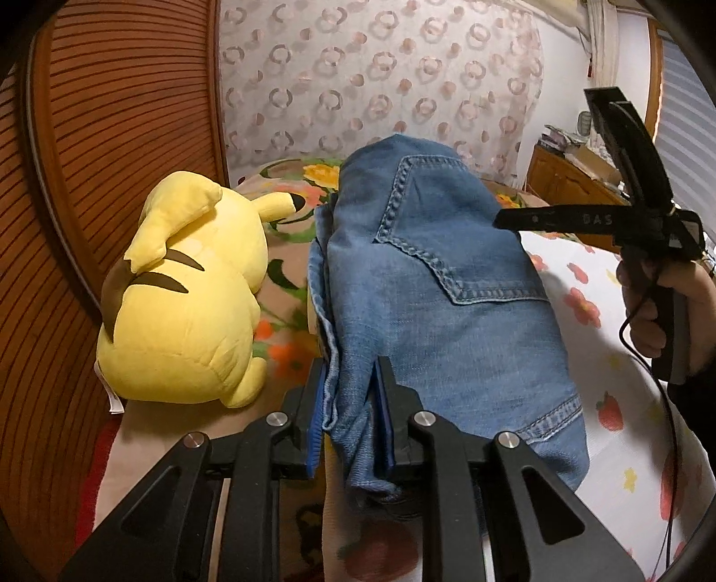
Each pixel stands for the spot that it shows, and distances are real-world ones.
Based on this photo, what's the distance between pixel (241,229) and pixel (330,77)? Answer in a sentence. Going straight from pixel (241,229) to pixel (330,77) covers 1553 millimeters.
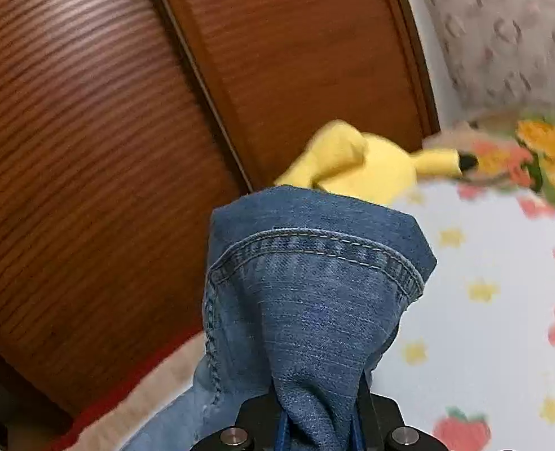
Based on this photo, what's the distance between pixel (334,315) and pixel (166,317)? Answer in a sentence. Going straight from pixel (334,315) to pixel (166,317) covers 699 millimeters.
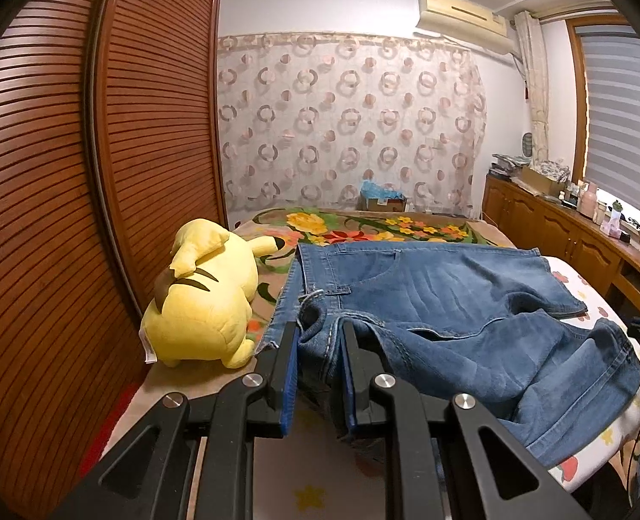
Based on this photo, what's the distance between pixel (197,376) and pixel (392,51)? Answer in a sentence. Going straight from pixel (197,376) to pixel (392,51) covers 2283 millimeters.
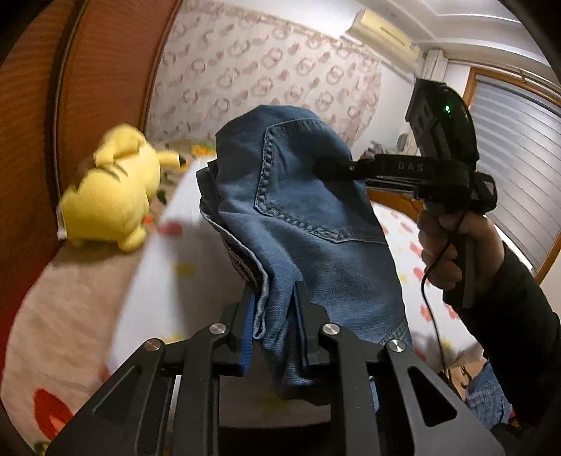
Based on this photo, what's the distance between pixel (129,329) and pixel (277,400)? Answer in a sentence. Going straight from pixel (129,329) to pixel (277,400) covers 123 millimeters.
